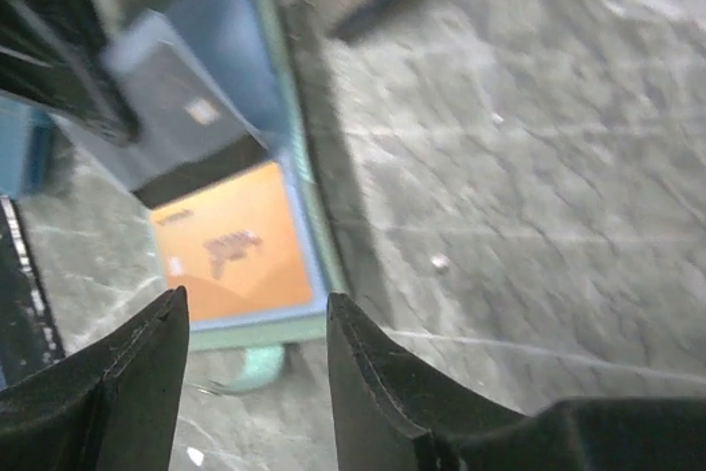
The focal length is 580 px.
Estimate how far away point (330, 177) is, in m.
0.230
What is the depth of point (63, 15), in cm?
19.6
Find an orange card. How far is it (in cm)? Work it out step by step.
Pixel: (224, 228)
Edge pixels: (214, 186), (246, 313)
Apparent size = √((246 − 214)² + (313 − 186)²) = 131 px
Physical size ≈ 5.4 cm
Depth = focal length × physical size / apparent size = 580 × 5.4 / 131 = 23.9 cm
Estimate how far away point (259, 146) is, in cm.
21.6
